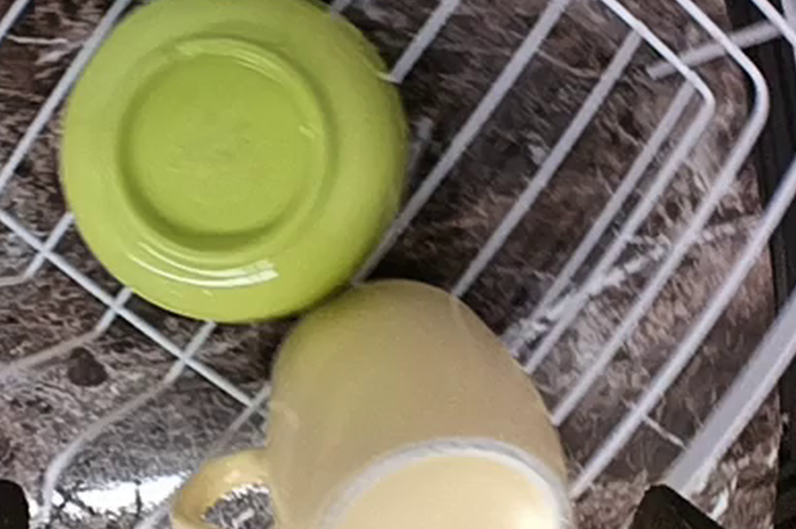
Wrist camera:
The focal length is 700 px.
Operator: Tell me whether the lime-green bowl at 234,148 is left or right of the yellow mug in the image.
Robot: left
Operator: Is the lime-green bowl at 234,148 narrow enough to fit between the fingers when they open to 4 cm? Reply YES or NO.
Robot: NO
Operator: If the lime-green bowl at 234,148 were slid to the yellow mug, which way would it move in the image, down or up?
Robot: down
